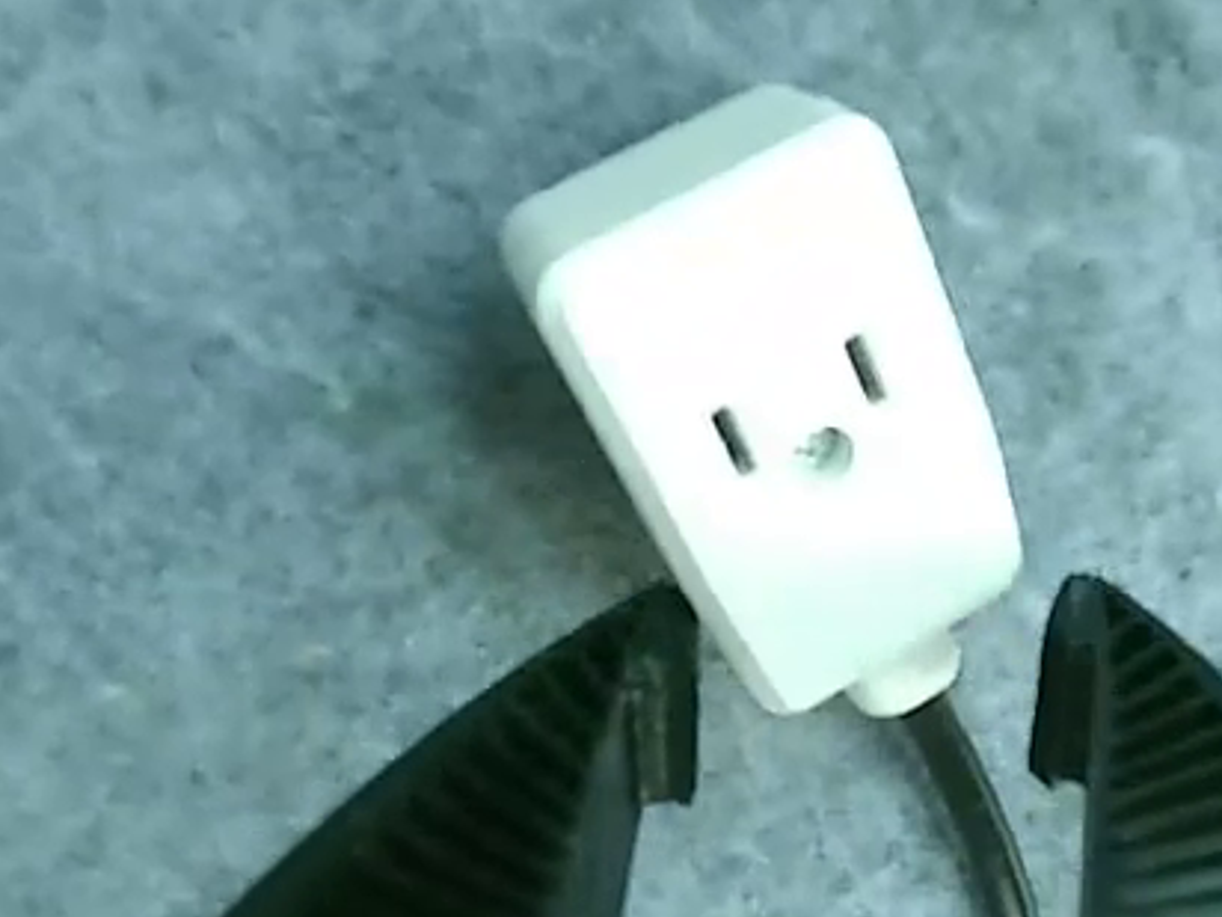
- grip width for the white boxy plastic outlet socket near (766, 372) (mm): 29
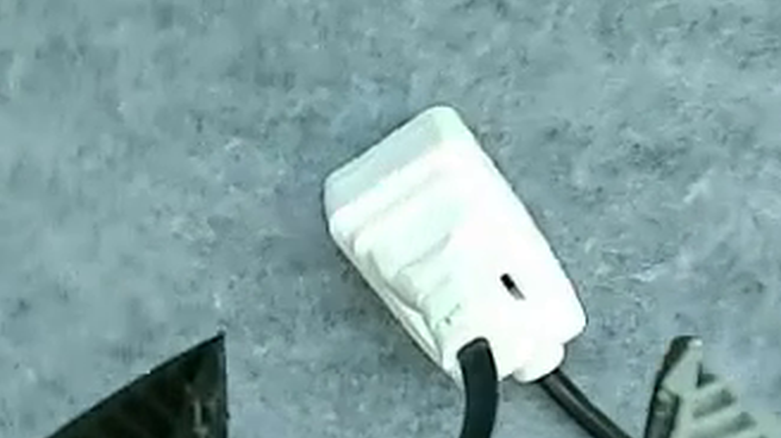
- grip width for the white socket block near (458, 246) (mm): 31
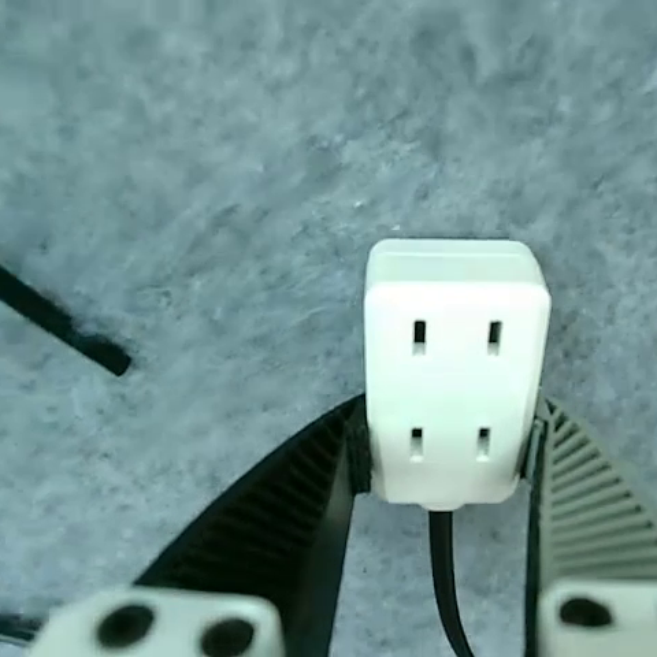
- grip width for the white outlet socket near (456, 363) (mm): 31
